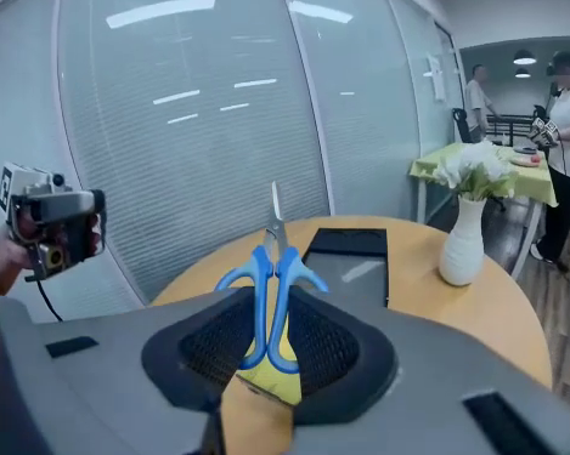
- Could you estimate how far the surface at (129, 244) is from the camera? Round it.
- The surface at (129, 244) sits about 63 centimetres away.
- At what distance from the camera does the surface at (246, 102) appear? Round it.
- It's 65 centimetres away.
- Is the surface at (282, 40) farther from the camera than the surface at (377, 70)? Answer yes or no.
- No.
- Estimate depth: the surface at (169, 106). Round it.
- It's about 53 centimetres away.
- Tell me the distance from the viewpoint to the surface at (312, 39). Round it.
- It's 65 centimetres away.
